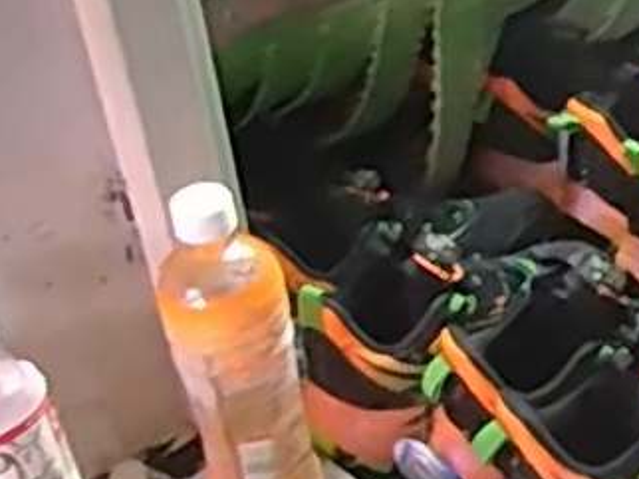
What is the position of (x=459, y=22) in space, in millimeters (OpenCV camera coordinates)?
(91, -140, 825)

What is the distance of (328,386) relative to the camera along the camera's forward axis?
77.3 cm

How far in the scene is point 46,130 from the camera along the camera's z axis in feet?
2.220

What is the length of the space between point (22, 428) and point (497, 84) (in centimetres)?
45.4

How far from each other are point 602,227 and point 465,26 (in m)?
0.179

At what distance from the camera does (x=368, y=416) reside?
2.467 feet

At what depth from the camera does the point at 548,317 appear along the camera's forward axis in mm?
703

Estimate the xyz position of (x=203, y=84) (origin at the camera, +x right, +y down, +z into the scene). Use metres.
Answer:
(-0.062, -0.082, 0.691)

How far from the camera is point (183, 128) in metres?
0.685

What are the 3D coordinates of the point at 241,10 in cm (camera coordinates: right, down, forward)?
(-4.2, -12.4, 70.7)

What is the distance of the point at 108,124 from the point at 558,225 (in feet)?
1.220

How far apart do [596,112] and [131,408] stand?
1.226ft

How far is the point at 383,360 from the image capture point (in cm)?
72.8

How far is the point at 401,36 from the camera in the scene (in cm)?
80.9

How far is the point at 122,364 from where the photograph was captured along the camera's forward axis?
745mm

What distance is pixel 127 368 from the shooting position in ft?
2.453
